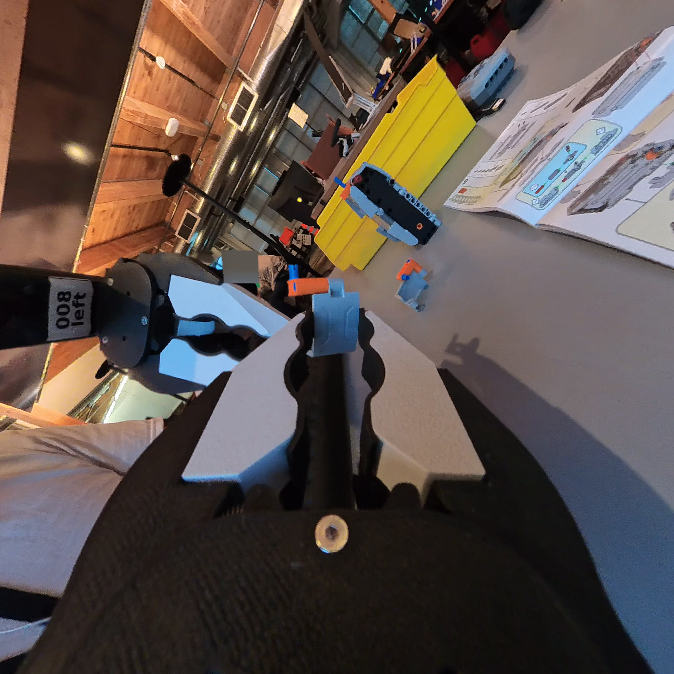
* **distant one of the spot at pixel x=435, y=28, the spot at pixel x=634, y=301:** the spot at pixel x=435, y=28
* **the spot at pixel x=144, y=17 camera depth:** 2.0 meters
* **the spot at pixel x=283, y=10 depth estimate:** 4.9 meters
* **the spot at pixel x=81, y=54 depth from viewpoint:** 2.0 meters
